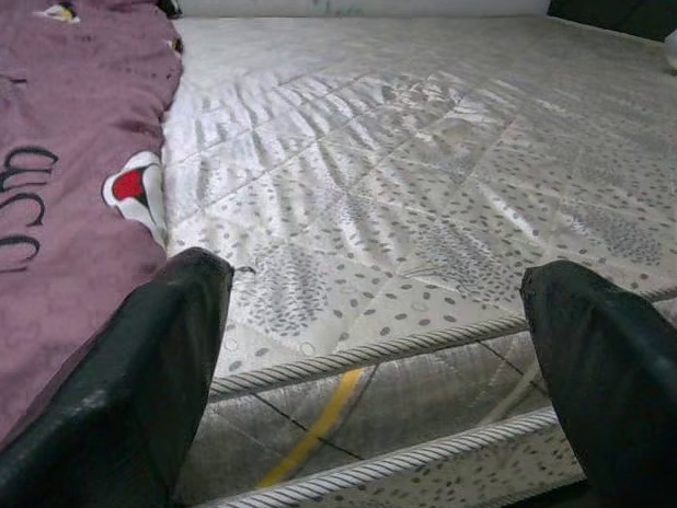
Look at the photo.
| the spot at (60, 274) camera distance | 28.8 cm. |
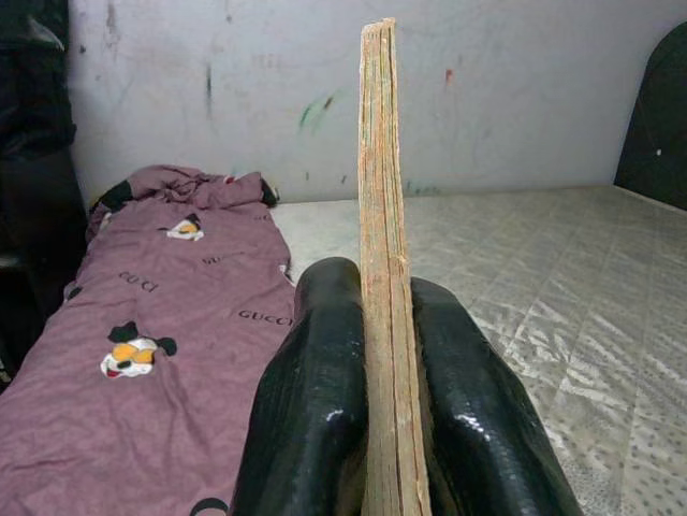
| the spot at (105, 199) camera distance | 121.3 cm. |
